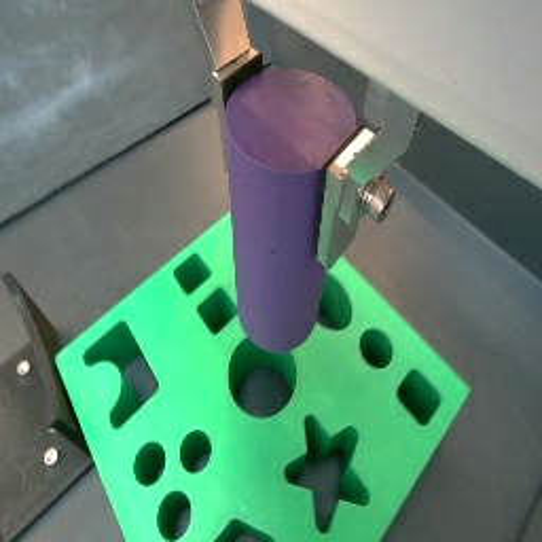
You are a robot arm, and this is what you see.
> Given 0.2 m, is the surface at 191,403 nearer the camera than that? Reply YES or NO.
NO.
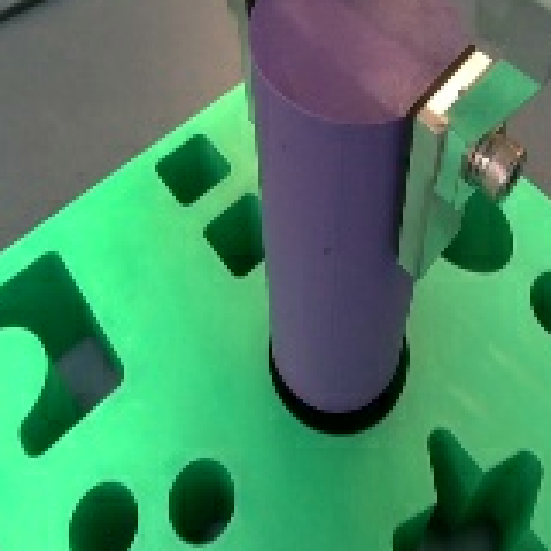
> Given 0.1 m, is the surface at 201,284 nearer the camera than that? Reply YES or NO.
NO.
